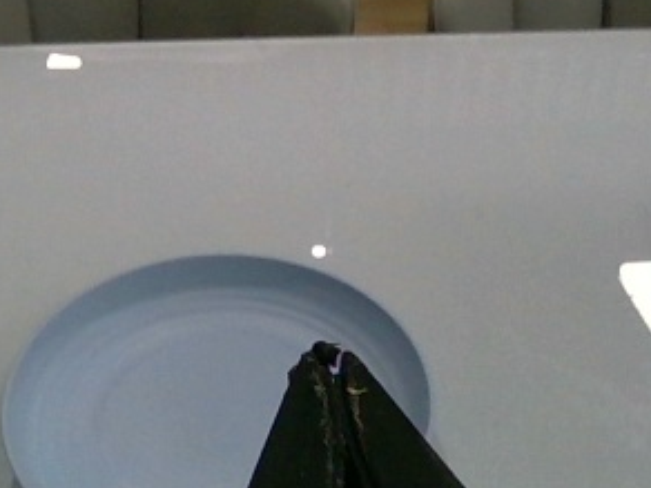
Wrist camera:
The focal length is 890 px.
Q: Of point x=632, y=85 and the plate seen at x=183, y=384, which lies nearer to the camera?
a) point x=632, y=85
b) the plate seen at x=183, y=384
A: b
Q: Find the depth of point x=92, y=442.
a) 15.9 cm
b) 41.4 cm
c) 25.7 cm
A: b
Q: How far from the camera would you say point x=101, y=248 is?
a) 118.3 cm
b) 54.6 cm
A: b
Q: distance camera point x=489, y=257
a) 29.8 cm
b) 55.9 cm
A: b
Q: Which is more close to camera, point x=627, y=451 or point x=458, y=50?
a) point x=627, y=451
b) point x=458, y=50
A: a
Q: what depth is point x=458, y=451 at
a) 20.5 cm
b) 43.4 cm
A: b
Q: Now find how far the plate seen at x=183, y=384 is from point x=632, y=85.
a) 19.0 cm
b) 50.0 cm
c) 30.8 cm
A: b
